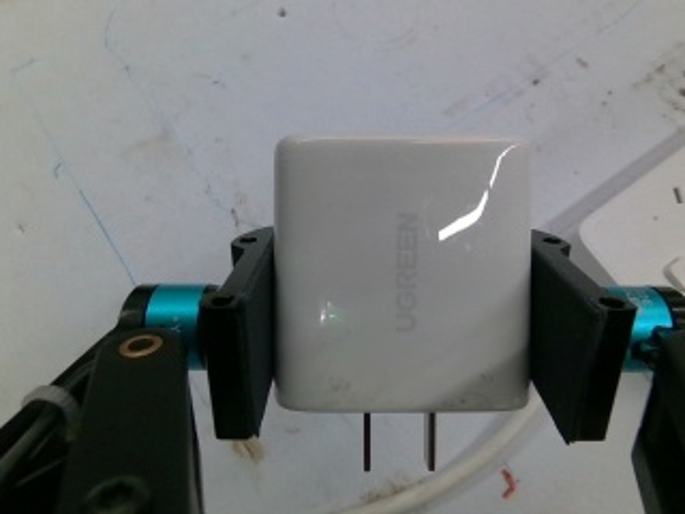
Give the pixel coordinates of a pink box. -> This image doesn't seem to have a pink box in it.
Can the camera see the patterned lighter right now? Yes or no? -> no
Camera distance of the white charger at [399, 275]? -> about 90 mm
